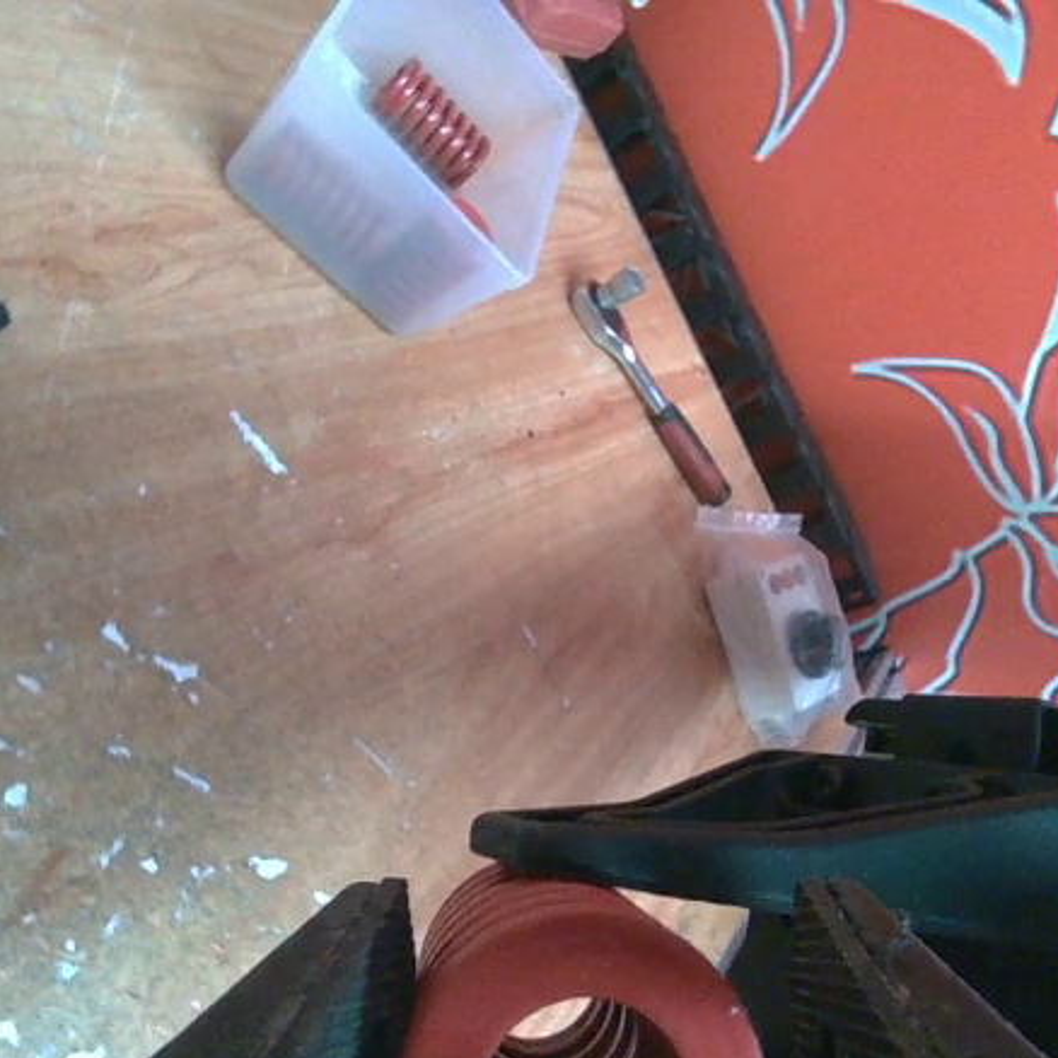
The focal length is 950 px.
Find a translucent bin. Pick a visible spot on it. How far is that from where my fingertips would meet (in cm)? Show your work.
Where the fingertips would meet: at (600, 922), depth ≈ 9.5 cm
Translucent bin: at (322, 170), depth ≈ 34.1 cm
Ahead = object depth - fingertip depth = 34.1 - 9.5 = 24.6 cm
Right of the fingertips ≈ -9.9 cm
Down from the fingertips ≈ -18.7 cm
Distance = √(ahead² + right² + down²) = √(24.6² + (-9.9)² + (-18.7)²) = 32.4 cm
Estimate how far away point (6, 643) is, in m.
0.247
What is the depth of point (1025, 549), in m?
0.675
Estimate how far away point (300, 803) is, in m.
0.301
